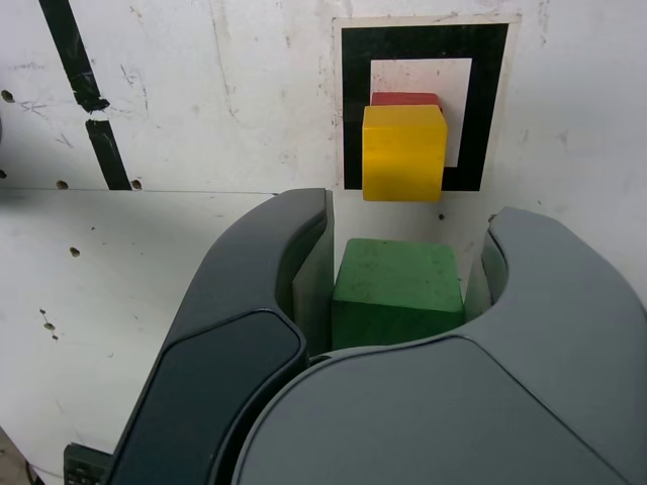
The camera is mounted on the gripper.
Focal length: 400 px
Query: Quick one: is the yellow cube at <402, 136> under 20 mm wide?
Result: No
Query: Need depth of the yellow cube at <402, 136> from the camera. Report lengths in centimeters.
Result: 19.4
